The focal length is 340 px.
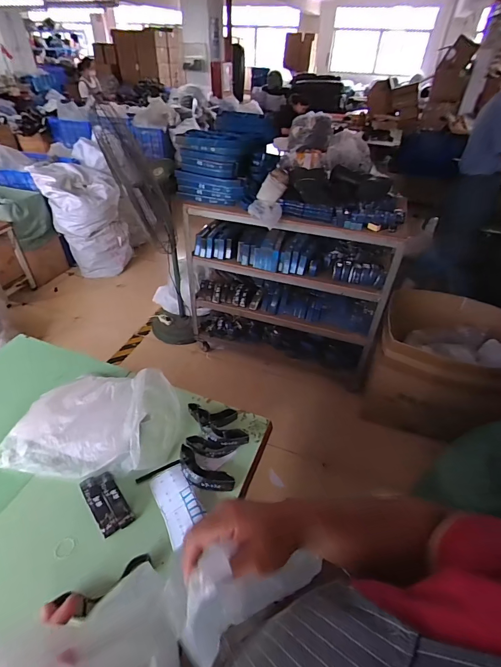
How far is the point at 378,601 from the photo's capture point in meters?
0.26

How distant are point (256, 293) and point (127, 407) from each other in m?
1.20

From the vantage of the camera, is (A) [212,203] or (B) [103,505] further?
(A) [212,203]

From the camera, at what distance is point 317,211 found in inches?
59.55

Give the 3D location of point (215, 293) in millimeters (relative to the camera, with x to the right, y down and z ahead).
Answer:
(-213, -244, 2091)

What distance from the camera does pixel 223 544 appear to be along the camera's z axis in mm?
304

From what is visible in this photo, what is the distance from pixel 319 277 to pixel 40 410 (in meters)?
1.32

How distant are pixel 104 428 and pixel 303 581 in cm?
63.0

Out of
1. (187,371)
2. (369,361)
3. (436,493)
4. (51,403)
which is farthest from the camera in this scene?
(187,371)

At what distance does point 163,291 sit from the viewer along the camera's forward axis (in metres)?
2.55

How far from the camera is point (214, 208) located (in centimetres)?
171.7

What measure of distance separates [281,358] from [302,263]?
0.72m

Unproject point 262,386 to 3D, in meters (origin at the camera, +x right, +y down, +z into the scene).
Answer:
(0.086, 0.380, 2.418)

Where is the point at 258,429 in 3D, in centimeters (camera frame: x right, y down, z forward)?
(2.6, 29.3, 103.4)

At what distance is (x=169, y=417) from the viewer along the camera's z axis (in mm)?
1057

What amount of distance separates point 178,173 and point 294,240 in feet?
2.20

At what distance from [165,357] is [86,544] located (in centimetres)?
172.5

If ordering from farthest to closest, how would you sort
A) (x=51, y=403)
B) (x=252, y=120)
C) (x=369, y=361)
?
(x=369, y=361) > (x=252, y=120) > (x=51, y=403)

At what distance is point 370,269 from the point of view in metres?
1.63

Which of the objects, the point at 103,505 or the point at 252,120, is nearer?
the point at 103,505

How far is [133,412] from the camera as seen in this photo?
0.92 m

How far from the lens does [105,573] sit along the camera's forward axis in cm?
74.7

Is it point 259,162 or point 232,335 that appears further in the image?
point 232,335
